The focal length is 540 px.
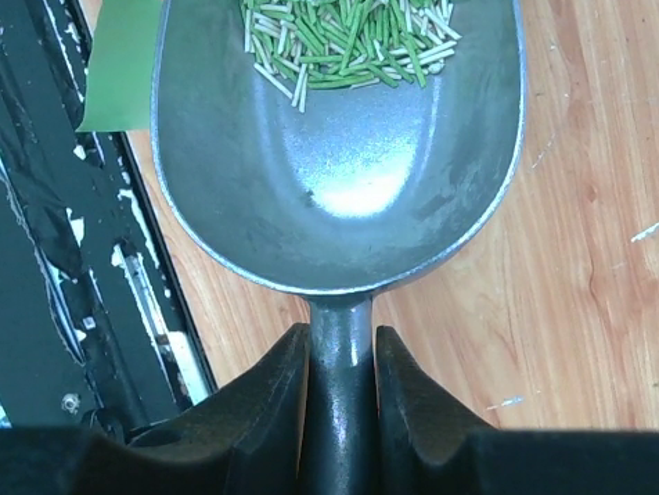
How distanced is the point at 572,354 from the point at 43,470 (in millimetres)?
364

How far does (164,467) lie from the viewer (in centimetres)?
3.3

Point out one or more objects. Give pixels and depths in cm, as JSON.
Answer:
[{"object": "grey metal scoop", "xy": [344, 176], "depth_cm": 14.8}]

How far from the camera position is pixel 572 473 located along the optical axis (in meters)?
0.03

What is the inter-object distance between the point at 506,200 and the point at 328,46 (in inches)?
8.45

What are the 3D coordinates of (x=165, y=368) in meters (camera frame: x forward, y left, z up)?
(0.335, 0.100, -0.074)

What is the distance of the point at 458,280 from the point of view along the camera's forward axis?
1.098 ft

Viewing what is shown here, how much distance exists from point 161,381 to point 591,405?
284 mm

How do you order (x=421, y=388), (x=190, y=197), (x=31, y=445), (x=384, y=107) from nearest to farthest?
(x=31, y=445), (x=421, y=388), (x=190, y=197), (x=384, y=107)

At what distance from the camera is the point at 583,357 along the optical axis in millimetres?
345

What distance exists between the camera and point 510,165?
111 mm

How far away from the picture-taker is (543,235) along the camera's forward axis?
33.3cm

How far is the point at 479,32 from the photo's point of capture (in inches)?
5.14

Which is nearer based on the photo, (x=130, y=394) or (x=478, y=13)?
(x=478, y=13)

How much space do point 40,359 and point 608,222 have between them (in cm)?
36.0

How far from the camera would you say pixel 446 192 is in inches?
5.28

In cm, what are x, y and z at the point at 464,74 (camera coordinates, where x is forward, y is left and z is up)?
(13.7, -3.5, 4.4)

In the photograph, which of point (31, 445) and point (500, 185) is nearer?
point (31, 445)
